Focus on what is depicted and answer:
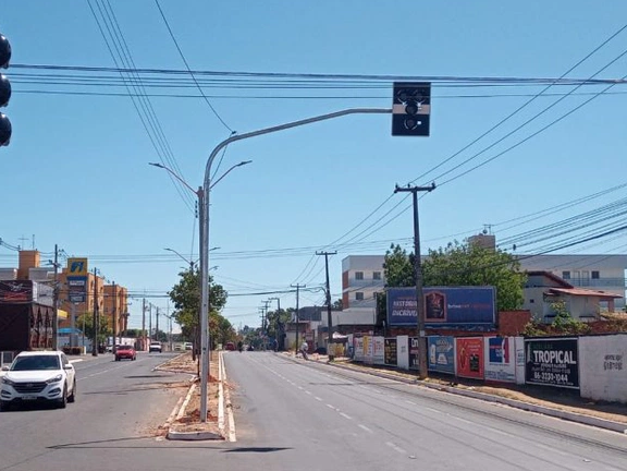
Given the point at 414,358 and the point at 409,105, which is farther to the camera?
the point at 414,358

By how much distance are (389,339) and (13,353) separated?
2960 centimetres

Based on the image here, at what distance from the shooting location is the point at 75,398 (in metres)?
33.0

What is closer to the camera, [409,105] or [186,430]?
[409,105]

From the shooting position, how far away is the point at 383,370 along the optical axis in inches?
2627

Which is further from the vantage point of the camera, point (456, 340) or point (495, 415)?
point (456, 340)

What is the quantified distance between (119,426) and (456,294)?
57028 mm

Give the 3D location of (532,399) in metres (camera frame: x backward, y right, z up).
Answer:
(-34.66, 7.80, -5.85)

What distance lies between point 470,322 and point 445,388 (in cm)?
3420

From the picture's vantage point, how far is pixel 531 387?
38984mm

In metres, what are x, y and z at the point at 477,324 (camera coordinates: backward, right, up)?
(-77.11, 12.99, -7.07)

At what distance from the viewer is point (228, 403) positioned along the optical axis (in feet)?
100

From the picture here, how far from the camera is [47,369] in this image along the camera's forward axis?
29628 mm

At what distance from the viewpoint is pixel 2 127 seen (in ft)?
23.0

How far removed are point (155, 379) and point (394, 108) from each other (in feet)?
108

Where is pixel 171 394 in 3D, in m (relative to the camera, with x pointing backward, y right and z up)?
(-35.93, -5.39, -6.01)

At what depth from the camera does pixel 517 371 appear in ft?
133

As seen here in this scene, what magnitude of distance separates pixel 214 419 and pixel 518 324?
56726 mm

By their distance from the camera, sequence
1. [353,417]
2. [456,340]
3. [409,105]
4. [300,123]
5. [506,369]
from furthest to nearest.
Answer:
[456,340] → [506,369] → [353,417] → [300,123] → [409,105]

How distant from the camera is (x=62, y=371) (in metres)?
29.5

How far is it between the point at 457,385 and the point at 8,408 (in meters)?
22.3

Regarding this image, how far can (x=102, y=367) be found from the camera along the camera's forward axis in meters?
67.0

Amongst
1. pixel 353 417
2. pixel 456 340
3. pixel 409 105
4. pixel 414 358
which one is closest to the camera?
pixel 409 105
